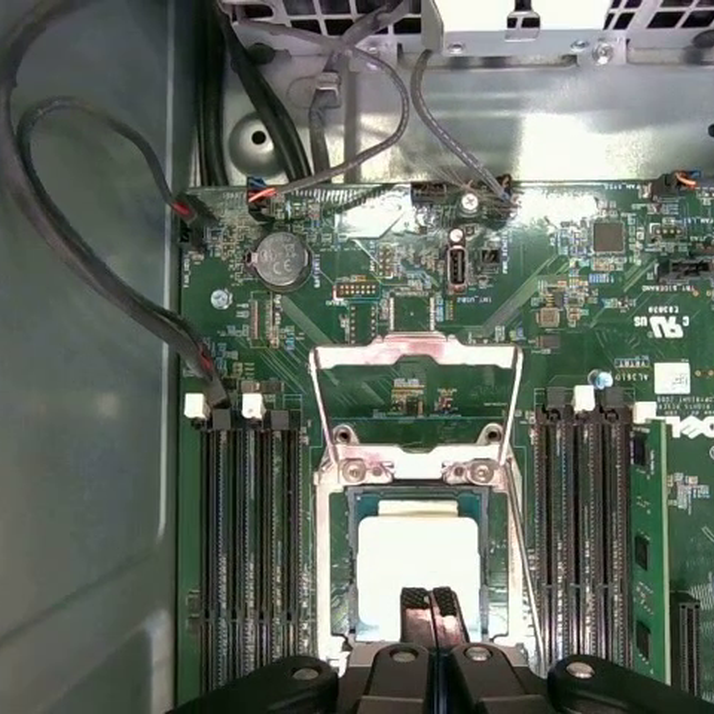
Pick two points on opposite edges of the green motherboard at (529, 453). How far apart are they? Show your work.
Actual size ≈ 17.2 cm
Edges: (528, 651), (532, 184)
Size in the image = √((532 - 528)² + (651 - 184)²) = 467 px
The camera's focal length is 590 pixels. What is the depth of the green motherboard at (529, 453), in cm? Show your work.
Depth = focal length · actual size / size in the image = 590 · 17.2 / 467 = 21.7 cm
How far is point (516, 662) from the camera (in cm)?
11.0
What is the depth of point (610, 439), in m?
0.210
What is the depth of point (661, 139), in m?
0.234
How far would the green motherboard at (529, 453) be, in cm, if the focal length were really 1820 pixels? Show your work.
Depth = focal length · actual size / size in the image = 1820 · 17.2 / 467 = 67.0 cm
